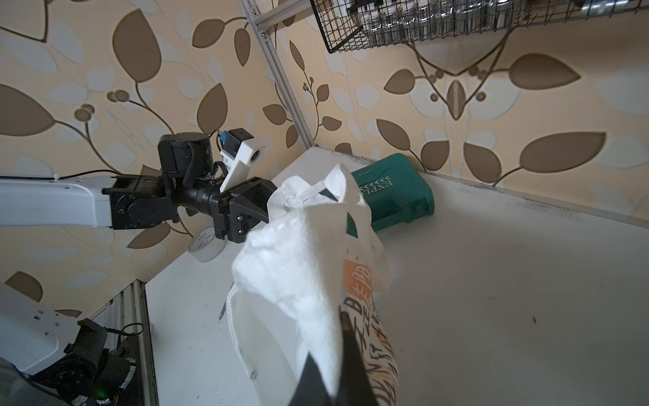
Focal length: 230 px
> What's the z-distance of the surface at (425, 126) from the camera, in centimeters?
52.2
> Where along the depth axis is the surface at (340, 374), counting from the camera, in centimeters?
6.4
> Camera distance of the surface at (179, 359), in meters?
0.472
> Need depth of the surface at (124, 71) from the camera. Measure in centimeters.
57.9
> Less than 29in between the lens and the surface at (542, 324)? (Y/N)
Y.
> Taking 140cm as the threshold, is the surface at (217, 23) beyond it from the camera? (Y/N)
N.
